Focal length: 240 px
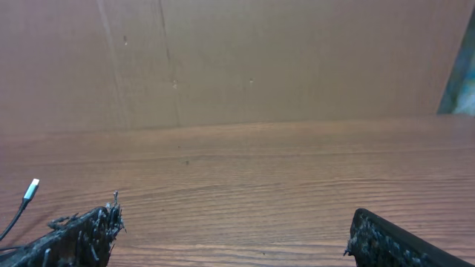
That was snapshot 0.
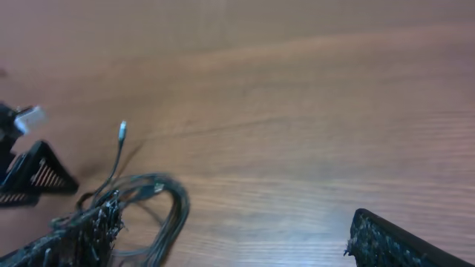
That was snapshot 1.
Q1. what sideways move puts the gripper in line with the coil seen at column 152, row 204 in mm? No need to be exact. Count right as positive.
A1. -131

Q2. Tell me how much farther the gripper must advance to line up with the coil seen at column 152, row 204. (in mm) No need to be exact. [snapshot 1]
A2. 222

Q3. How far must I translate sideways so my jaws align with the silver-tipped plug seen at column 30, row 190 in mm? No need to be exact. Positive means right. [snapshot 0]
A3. -296

